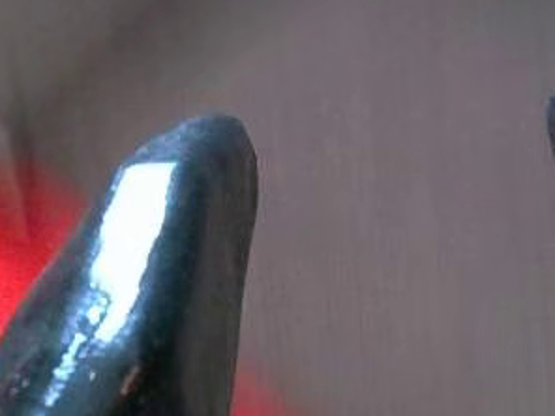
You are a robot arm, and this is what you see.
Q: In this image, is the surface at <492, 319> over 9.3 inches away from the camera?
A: Yes
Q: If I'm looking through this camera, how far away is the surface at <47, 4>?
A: About 13.2 inches.
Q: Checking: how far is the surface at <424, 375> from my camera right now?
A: 12.3 inches or so.
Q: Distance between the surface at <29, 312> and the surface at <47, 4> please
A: Close to 11.8 inches.
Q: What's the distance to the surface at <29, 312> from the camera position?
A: Roughly 2.5 inches from the viewpoint.
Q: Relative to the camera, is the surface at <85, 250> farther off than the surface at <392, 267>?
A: No
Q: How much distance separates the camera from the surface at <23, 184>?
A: Maybe 13.4 inches.
